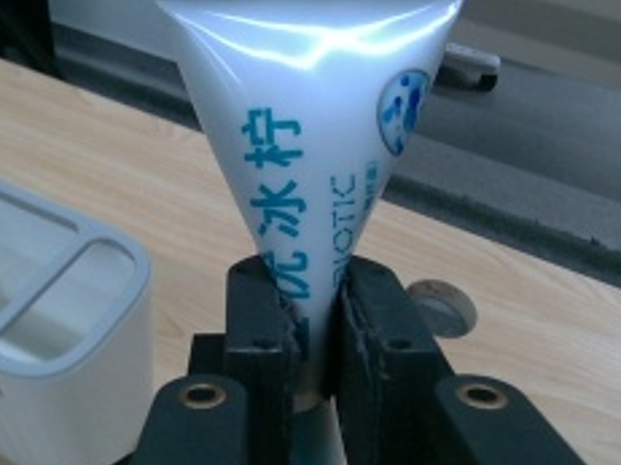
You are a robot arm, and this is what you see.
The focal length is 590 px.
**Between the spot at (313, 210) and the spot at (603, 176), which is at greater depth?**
the spot at (603, 176)

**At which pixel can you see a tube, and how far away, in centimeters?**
(318, 106), 8 cm

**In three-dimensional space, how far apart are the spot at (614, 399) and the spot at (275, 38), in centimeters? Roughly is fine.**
36 cm

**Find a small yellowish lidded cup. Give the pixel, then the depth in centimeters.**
no small yellowish lidded cup visible

